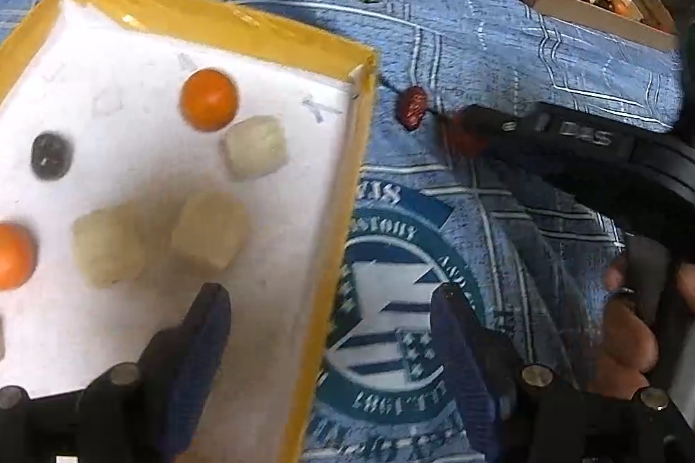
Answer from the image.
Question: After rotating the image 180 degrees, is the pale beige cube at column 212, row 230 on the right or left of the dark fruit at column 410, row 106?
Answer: Right

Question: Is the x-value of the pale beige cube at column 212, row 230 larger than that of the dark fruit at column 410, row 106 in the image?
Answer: No

